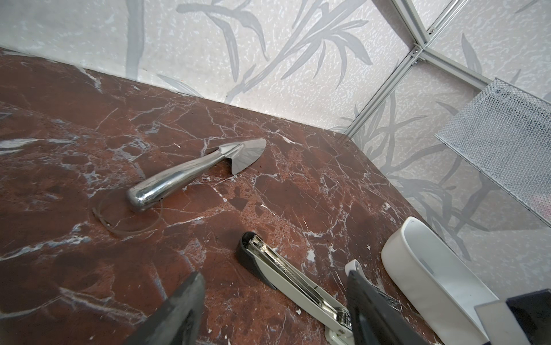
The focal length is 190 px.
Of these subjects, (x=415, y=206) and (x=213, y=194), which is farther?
(x=415, y=206)

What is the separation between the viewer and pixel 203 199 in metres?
0.26

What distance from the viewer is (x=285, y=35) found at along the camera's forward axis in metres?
0.47

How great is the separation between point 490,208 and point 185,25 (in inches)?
36.18

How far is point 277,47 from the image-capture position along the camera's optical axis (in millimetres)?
479

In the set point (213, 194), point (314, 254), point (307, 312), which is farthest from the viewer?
point (314, 254)

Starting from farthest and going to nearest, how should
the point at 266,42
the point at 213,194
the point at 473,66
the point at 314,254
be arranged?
the point at 473,66
the point at 266,42
the point at 314,254
the point at 213,194

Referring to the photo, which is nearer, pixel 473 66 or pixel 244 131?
pixel 244 131

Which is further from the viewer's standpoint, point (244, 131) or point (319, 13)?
point (319, 13)

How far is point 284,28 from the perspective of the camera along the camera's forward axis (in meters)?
0.46

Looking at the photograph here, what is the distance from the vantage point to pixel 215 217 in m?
0.25

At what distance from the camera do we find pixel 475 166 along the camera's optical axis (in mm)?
528

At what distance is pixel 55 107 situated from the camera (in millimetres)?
238

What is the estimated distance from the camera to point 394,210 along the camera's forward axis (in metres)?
0.56

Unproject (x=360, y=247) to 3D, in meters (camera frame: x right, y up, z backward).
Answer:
(0.162, -0.134, -0.363)

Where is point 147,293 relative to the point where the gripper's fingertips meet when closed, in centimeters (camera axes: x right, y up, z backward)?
(-11.0, -4.7, -7.3)

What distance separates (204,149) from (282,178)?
0.15m

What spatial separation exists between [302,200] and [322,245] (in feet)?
0.28

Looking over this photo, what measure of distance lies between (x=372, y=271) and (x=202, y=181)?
0.32 m

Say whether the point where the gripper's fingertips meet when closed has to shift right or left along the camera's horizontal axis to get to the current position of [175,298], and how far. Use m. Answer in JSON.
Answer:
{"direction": "left", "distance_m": 0.037}

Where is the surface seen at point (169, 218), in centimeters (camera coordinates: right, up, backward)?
(-11.9, -5.0, -22.0)

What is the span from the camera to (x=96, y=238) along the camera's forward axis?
0.17 metres

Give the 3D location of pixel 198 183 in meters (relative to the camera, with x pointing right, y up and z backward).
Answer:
(-0.107, -0.015, -0.272)

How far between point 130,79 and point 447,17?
0.94 metres

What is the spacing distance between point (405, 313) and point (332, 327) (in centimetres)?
17.9

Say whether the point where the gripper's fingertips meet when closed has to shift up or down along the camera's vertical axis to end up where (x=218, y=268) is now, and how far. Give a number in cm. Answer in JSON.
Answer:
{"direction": "down", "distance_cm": 4.8}

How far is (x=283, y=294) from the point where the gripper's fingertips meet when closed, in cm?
15.9
